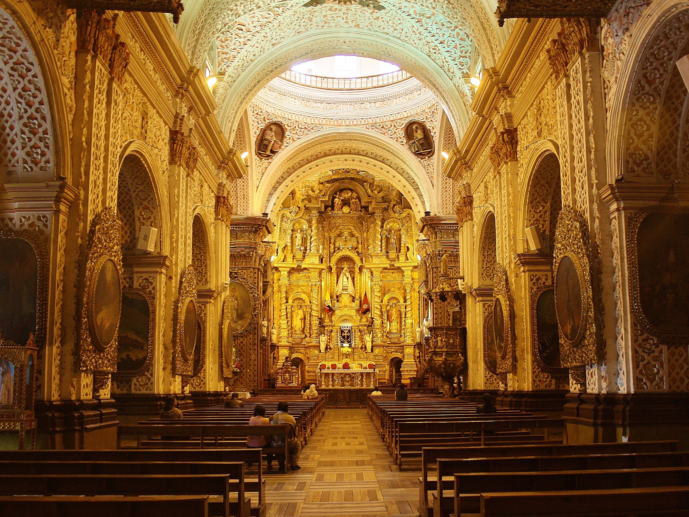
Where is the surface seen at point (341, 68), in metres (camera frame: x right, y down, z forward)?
(-0.12, -8.25, 31.36)

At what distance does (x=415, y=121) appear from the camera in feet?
87.1

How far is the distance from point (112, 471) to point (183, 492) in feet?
2.80

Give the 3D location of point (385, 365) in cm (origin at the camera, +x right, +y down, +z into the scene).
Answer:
(201, 523, 3500)

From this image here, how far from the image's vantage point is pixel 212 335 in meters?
17.8

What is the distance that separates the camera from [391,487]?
326 inches

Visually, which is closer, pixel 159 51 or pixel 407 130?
pixel 159 51

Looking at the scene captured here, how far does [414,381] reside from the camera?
1268 inches

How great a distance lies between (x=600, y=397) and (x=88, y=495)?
245 inches

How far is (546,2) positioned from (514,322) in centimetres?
635

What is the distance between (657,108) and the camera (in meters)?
8.46

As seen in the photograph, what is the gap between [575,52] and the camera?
9.76m

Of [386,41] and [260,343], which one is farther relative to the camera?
[260,343]

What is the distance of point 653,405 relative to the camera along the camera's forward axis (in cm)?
813

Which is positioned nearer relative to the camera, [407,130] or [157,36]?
[157,36]

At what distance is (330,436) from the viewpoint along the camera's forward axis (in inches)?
610

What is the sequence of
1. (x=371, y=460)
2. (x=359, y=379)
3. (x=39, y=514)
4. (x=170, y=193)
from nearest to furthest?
(x=39, y=514), (x=371, y=460), (x=170, y=193), (x=359, y=379)

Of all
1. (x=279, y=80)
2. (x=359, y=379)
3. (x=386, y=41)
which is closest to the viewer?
(x=386, y=41)

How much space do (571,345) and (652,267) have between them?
5.84ft

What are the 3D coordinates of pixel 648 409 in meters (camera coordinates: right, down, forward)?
(3.49, 1.73, 8.11)

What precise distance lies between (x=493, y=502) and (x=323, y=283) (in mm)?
32841

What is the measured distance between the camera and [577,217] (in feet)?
30.8

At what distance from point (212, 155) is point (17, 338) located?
1078 cm
